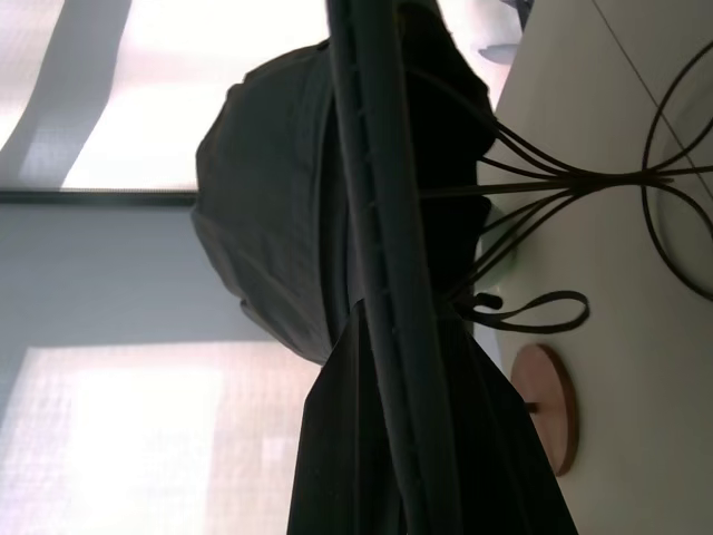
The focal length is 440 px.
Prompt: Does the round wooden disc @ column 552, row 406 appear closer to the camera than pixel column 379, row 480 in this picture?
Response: no

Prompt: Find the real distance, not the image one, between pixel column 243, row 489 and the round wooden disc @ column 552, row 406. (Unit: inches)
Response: Close to 20.3 in.

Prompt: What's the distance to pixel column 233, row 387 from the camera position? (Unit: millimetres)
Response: It's roughly 770 mm from the lens.

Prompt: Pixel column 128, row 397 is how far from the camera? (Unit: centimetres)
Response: About 75.1 cm.

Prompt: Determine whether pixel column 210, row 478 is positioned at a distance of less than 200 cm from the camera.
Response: yes

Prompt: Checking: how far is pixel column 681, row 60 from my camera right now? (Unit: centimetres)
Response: The depth is 30.3 cm.

